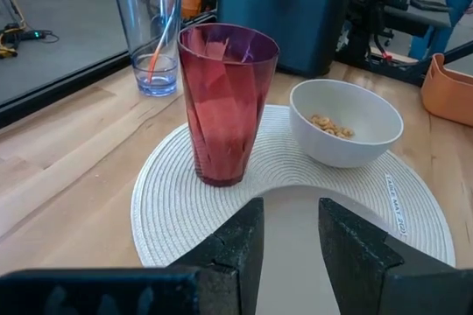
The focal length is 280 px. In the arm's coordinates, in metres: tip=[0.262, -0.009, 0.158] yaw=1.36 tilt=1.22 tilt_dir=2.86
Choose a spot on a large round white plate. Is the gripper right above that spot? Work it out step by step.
Large round white plate: pixel (404, 214)
Spot straight below the gripper: below the image
Offset right in the image: about 0.190 m
Offset up in the image: about 0.148 m
Image right, in the arm's axes = (cos(yaw), sin(yaw)) = (cos(1.36), sin(1.36)) = (0.209, 0.978)
Image up, in the arm's axes = (-sin(yaw), cos(yaw)) = (-0.978, 0.209)
Move = offset right * image right + offset up * image up = 0.190 * (0.209, 0.978) + 0.148 * (-0.978, 0.209) = (-0.105, 0.217) m
New position = tip + move = (0.262, -0.009) + (-0.105, 0.217) = (0.157, 0.208) m
Distance to move = sqrt((-0.105)^2 + 0.217^2) = 0.241 m
Lined up (within 0.02 m)? 0.241 >= 0.02, so no
